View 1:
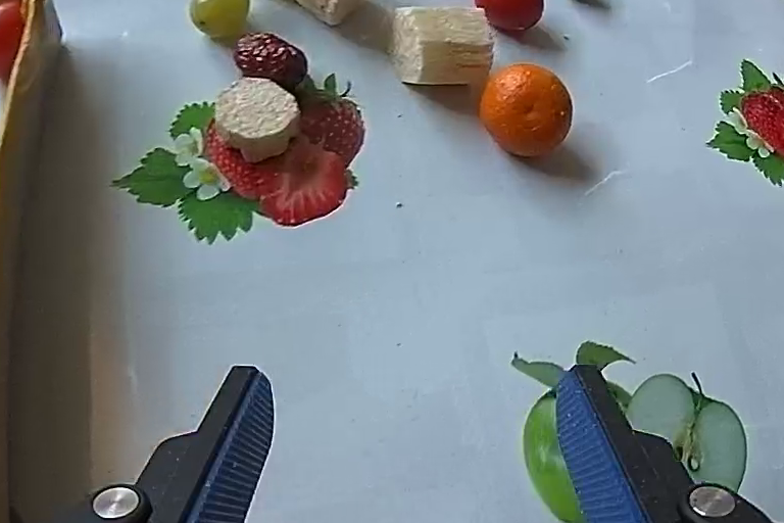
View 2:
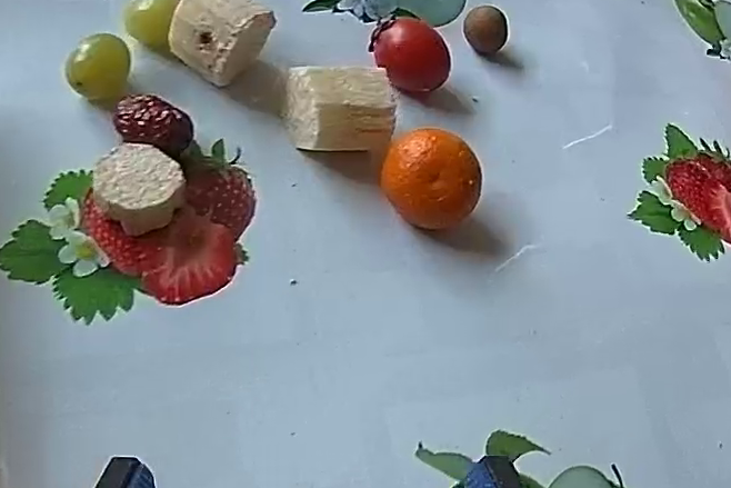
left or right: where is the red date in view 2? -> left
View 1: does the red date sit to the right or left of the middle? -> left
